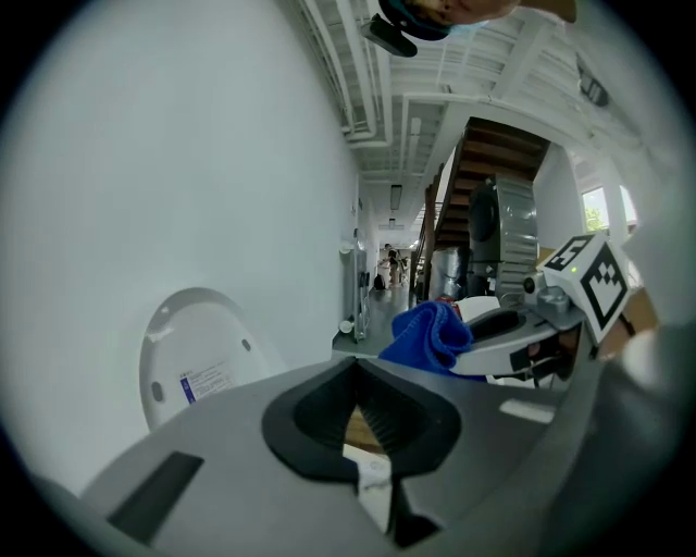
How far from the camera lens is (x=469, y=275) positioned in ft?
5.66

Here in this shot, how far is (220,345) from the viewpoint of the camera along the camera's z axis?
0.34 meters

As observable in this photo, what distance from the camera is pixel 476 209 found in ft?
4.77

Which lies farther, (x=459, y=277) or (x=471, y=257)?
(x=459, y=277)

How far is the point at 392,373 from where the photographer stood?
0.08m

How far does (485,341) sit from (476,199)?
2.04 metres

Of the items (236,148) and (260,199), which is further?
(260,199)

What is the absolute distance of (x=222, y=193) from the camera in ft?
1.27

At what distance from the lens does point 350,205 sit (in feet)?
6.55

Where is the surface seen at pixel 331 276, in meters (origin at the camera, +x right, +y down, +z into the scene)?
(-0.160, -0.001, 1.409)

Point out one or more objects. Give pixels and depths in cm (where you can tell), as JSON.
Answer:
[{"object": "cloth", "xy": [432, 333], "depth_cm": 12.6}, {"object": "lid", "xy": [200, 354]}]

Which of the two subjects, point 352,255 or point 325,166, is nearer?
point 325,166

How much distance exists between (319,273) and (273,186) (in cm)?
65.5

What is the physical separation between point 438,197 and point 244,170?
3.43 meters

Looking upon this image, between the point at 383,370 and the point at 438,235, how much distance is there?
10.921 ft

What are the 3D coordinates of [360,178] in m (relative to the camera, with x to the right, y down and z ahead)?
(0.178, -1.622, 2.473)

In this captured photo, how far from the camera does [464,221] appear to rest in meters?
2.48

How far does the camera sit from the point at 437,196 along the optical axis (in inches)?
113.24
